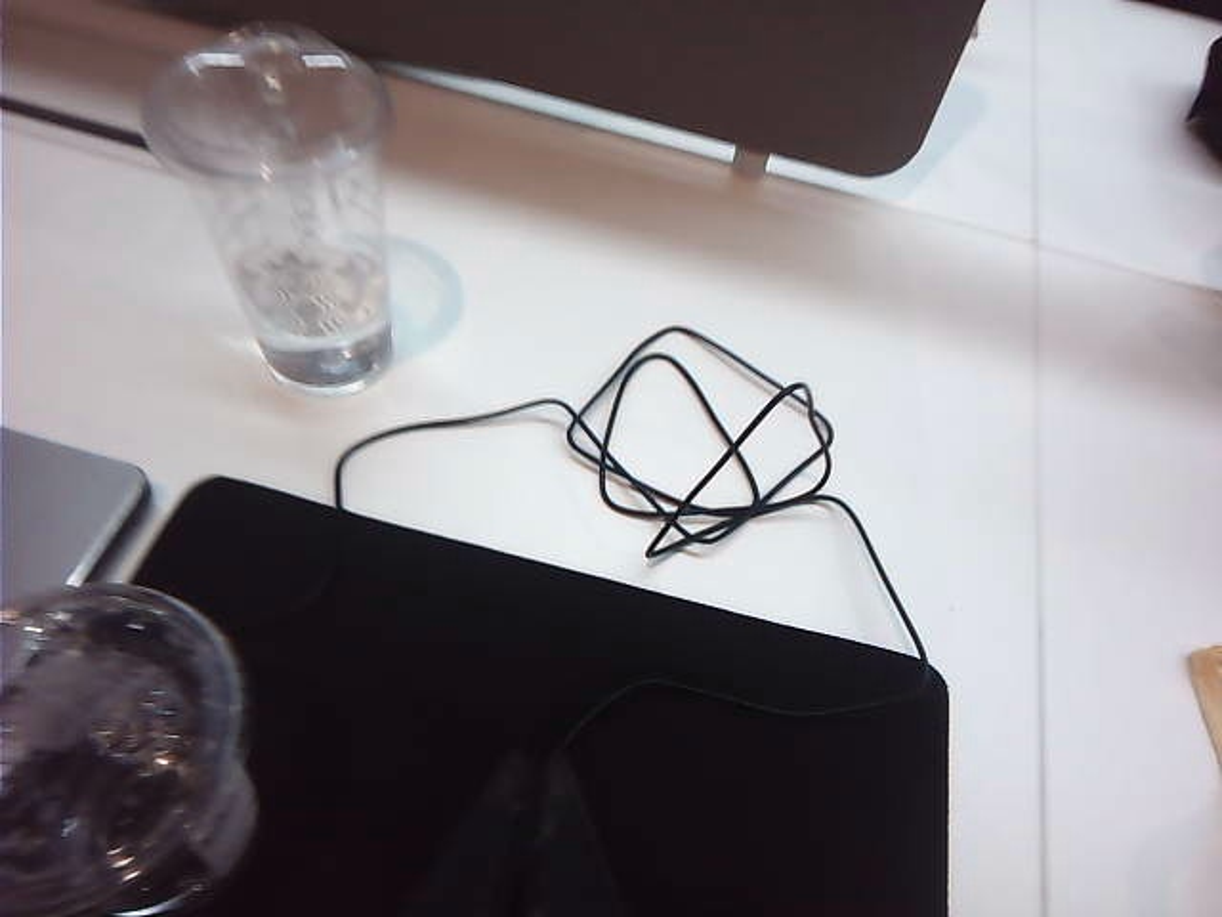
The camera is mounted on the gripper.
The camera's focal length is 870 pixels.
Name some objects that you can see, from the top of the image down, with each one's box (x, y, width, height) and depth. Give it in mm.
black monitor: [149, 0, 834, 176]; 514 mm
clear plastic cup: [143, 23, 248, 369]; 346 mm
thin black cable: [332, 327, 598, 424]; 429 mm
gray laptop: [0, 428, 147, 172]; 378 mm
black mouse pad: [136, 480, 811, 437]; 356 mm
clear plastic cup: [0, 585, 256, 332]; 234 mm

